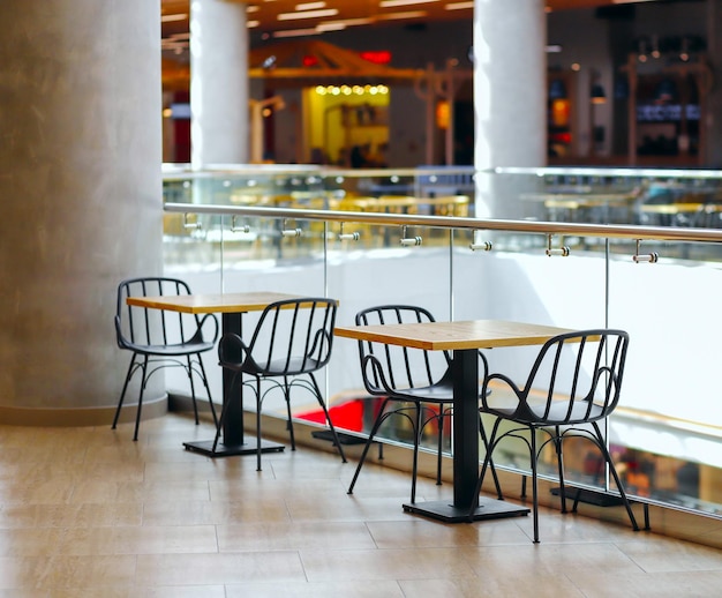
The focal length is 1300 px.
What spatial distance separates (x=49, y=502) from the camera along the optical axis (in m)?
5.46

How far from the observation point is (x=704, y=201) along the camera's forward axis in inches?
496

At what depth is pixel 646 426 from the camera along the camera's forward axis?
5348mm

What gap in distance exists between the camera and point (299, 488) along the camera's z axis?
5715mm

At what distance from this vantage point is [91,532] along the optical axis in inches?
195

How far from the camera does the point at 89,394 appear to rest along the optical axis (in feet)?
24.3

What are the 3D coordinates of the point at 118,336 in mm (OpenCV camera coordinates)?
(-1277, 197, 6855)

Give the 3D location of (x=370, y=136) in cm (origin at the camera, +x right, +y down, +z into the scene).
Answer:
(21, -355, 2852)

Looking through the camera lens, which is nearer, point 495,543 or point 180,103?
point 495,543

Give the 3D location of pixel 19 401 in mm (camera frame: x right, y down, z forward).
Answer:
(-1935, 578, 7375)

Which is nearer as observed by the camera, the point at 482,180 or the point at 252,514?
the point at 252,514

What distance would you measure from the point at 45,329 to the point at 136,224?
79 centimetres

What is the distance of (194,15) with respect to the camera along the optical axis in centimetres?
2112

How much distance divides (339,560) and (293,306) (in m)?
1.77

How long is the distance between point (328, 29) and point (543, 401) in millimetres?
22586

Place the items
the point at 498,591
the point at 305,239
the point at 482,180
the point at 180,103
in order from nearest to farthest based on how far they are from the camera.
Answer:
the point at 498,591
the point at 305,239
the point at 482,180
the point at 180,103

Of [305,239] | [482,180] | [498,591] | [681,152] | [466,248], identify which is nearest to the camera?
[498,591]

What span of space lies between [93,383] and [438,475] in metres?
2.44

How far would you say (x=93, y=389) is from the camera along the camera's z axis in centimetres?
741

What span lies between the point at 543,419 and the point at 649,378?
0.80 m

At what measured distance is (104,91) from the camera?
287 inches

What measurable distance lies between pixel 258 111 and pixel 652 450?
2409 centimetres

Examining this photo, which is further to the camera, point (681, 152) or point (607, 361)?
point (681, 152)
